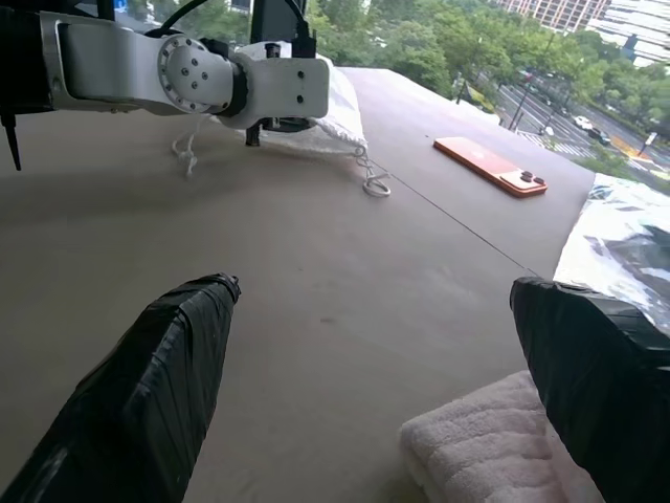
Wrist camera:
Give me the range from the camera to the spot at pixel (x=114, y=105).
(A) 0.281 m
(B) 0.130 m
Answer:
(A) 0.281 m
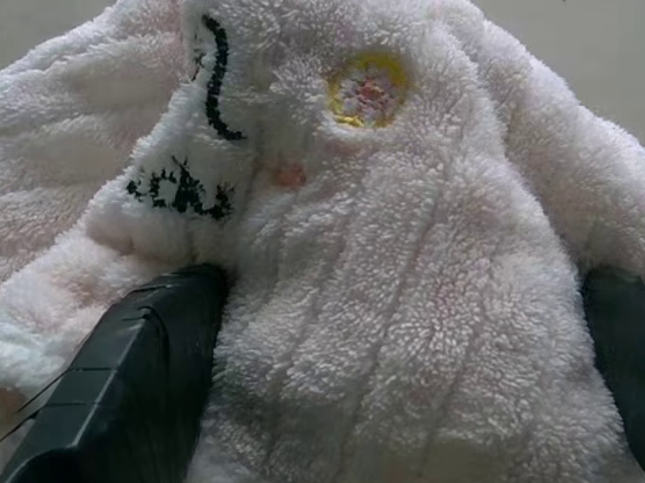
Give me the range from the camera to the spot at pixel (x=609, y=296).
(A) 0.041 m
(B) 0.020 m
(C) 0.083 m
Answer:
(C) 0.083 m
